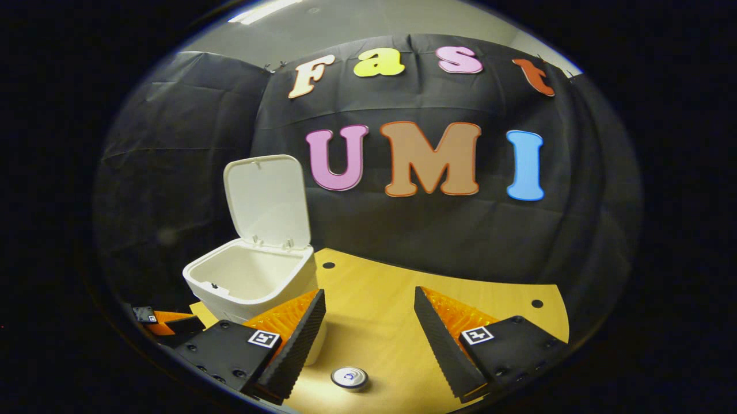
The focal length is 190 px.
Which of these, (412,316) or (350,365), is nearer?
(350,365)

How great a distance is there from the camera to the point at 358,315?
46.8 centimetres

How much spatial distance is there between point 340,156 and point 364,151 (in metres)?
0.111

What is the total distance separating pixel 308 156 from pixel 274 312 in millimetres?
846

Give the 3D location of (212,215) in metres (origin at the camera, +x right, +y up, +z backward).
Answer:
(-0.895, 0.065, -0.845)

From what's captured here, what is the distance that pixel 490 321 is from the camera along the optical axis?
79 mm

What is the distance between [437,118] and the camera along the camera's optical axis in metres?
0.538

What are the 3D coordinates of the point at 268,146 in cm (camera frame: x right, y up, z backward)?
(-55.6, 52.4, -90.8)

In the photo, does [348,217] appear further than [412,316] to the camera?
Yes

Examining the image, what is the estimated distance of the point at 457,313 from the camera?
96mm

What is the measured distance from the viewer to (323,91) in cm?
67.6

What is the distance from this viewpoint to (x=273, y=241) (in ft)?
1.091

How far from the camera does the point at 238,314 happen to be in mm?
177

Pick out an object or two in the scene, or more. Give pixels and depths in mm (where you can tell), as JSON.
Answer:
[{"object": "pop can", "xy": [350, 378]}, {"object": "bin", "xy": [251, 282], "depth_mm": 347}, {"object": "yellow wooden table", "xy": [403, 298], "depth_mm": 540}]

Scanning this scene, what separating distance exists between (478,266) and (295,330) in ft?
2.360

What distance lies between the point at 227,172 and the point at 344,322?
484mm

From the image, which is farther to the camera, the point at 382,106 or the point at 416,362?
the point at 382,106

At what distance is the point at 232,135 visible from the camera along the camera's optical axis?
82.6 centimetres
